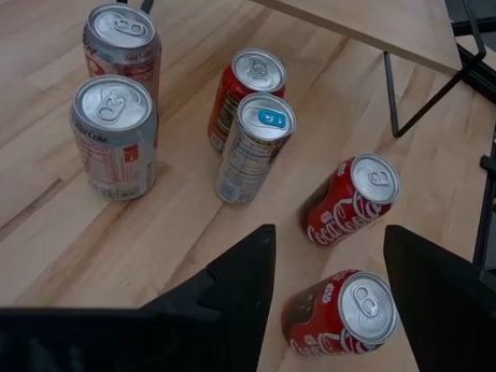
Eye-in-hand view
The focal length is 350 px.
how much further forward from the gripper tips to the loose cans at pixel (350, 198)
Use meters. Use a full sentence.
=> In the gripper's forward direction, the gap from the tips to the loose cans at pixel (350, 198) measures 0.206m.
Where's the loose cans at pixel (350, 198) relative to the claw, left or right? Use a full sentence.
=> Measured against the claw, the loose cans at pixel (350, 198) lie right.
